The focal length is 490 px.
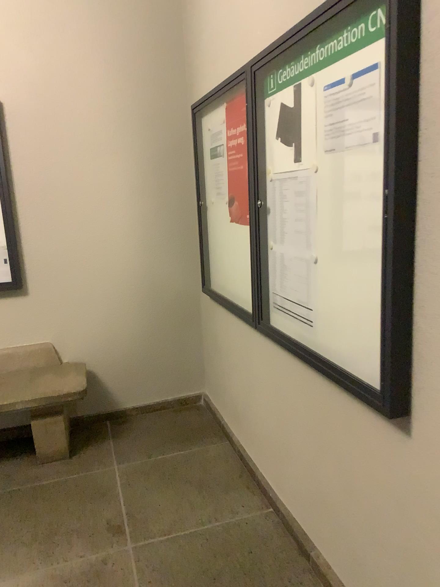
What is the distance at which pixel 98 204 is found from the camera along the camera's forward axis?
309cm

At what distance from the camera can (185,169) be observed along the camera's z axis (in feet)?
10.5

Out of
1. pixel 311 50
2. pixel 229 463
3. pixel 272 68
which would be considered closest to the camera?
pixel 311 50

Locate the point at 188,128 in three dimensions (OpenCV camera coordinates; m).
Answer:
(-0.20, -1.01, 3.11)

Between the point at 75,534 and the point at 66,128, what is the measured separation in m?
2.24

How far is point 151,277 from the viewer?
3.27 metres

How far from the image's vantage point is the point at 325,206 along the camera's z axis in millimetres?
1592

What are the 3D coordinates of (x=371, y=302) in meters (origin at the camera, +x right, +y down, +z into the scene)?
(0.44, 0.04, 1.40)

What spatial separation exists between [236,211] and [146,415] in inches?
65.6

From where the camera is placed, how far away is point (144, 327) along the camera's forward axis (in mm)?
3318

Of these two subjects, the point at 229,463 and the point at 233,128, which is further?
the point at 229,463

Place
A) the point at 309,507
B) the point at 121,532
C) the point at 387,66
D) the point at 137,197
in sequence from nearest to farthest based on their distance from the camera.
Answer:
1. the point at 387,66
2. the point at 309,507
3. the point at 121,532
4. the point at 137,197

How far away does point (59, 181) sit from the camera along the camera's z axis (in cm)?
300

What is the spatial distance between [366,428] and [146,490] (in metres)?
1.43

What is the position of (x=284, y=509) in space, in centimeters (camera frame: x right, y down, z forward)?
(29, 98, 216)

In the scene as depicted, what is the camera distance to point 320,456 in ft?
5.97

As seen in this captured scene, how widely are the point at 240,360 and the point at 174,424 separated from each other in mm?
857

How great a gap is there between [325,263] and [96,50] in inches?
85.5

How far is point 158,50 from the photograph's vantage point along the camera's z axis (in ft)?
9.96

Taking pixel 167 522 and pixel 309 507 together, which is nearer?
pixel 309 507

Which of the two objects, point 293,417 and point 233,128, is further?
point 233,128

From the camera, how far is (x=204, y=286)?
3.17 meters

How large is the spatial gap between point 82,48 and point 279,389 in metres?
2.30
